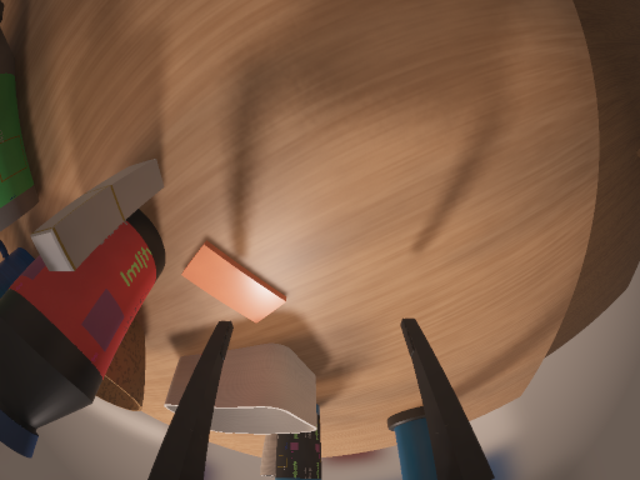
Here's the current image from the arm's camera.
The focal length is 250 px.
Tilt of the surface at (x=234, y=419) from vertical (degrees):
0°
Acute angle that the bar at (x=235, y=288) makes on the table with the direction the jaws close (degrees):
46°
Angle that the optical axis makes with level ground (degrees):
57°
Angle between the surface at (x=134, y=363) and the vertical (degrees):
17°
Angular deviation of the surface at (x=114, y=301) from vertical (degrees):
0°
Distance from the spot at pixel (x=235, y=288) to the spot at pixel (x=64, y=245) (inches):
4.4 in
